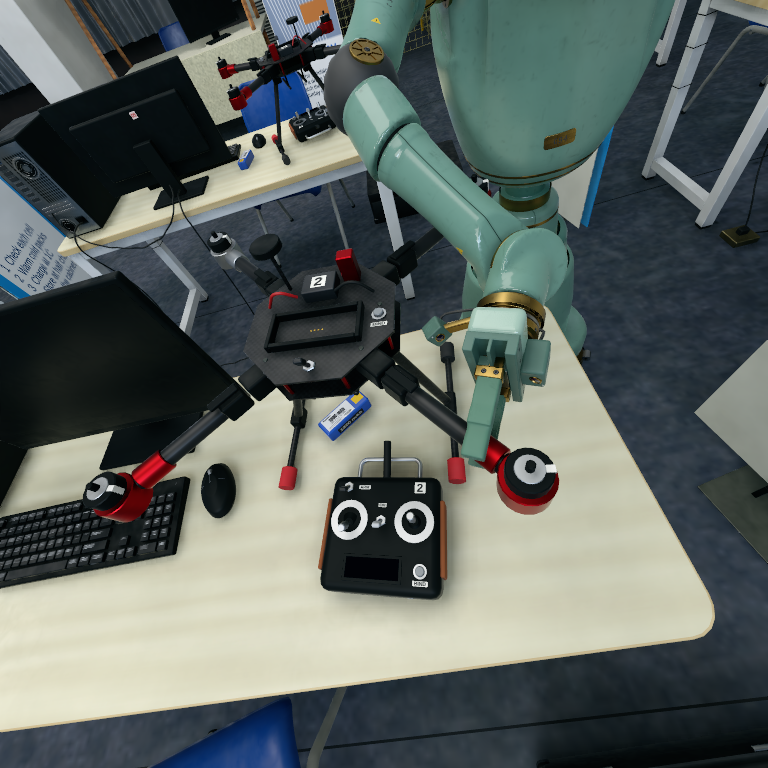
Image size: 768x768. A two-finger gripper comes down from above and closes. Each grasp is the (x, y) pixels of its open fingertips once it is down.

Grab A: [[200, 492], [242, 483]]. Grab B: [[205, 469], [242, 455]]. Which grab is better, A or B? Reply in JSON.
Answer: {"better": "A", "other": "slips"}

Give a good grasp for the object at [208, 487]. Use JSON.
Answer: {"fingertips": [[199, 501], [243, 488]]}

